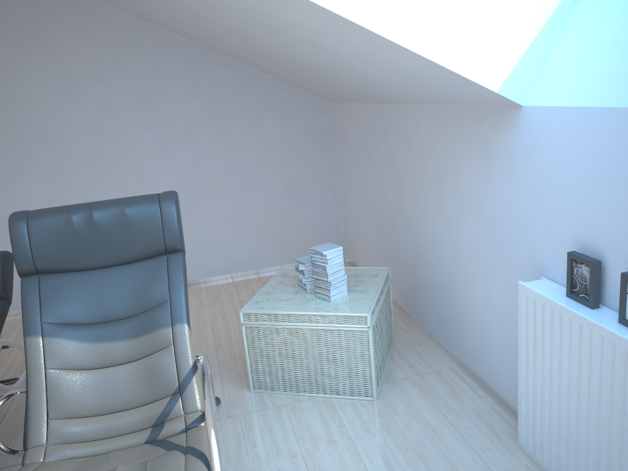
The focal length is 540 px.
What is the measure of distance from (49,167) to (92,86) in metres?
0.76

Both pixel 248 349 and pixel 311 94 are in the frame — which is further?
pixel 311 94

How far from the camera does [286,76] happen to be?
440 centimetres

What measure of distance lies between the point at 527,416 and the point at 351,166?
2.83 meters

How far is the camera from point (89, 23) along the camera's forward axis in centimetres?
436

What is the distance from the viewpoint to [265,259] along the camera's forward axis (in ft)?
17.0

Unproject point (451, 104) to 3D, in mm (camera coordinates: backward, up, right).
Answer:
(-2850, 686, 718)

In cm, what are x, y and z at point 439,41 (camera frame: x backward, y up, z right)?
(-211, 75, 49)

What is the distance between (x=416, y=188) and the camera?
11.3 feet

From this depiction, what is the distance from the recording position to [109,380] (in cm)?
229

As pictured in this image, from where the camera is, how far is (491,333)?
2811 mm

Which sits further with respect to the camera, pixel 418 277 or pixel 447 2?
pixel 418 277

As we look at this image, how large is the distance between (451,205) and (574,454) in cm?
140

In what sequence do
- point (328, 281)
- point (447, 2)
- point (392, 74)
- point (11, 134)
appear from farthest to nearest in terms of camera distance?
point (11, 134) → point (328, 281) → point (392, 74) → point (447, 2)

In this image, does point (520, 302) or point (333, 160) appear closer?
point (520, 302)

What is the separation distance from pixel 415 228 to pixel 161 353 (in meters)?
1.89

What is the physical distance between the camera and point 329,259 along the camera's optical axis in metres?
2.95

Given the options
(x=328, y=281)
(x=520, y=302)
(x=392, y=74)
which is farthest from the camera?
(x=328, y=281)

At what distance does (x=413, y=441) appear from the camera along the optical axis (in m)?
2.58

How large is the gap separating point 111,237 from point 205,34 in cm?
201

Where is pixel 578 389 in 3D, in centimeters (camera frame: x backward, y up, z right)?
(-201, -57, 97)

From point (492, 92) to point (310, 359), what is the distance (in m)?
1.66

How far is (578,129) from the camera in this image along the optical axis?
197 centimetres
